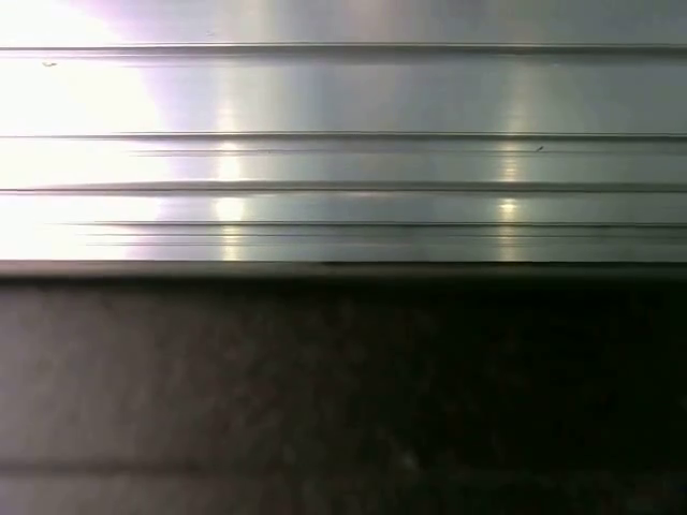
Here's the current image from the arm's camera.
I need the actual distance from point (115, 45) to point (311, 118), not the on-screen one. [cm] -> 9.3
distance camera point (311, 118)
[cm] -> 18.5
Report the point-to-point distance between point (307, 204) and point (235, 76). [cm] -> 6.5
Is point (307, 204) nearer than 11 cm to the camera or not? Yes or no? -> No.
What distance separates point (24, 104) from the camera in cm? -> 18.9
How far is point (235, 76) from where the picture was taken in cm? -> 18.5
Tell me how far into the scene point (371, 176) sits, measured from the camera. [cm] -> 18.4
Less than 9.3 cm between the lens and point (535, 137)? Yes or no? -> No.
